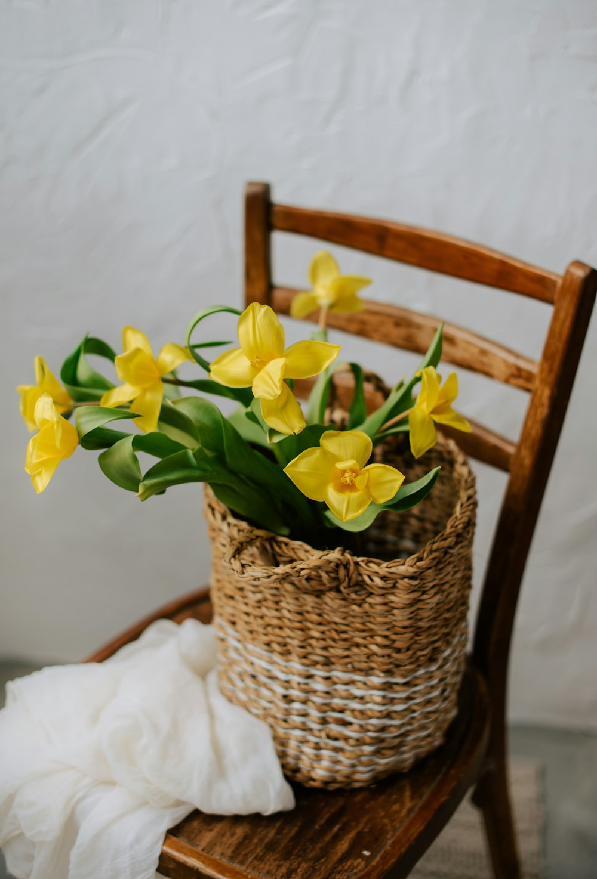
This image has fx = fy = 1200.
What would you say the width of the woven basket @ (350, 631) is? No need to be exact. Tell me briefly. Around 24 cm across.
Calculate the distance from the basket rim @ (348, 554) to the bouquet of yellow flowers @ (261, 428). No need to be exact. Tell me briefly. roughly 17 cm
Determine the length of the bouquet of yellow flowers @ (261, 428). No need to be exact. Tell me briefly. Roughly 37 cm.
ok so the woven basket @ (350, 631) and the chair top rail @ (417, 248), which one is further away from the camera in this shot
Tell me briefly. Probably the chair top rail.
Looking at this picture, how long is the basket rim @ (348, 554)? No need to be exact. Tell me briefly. About 21 cm.
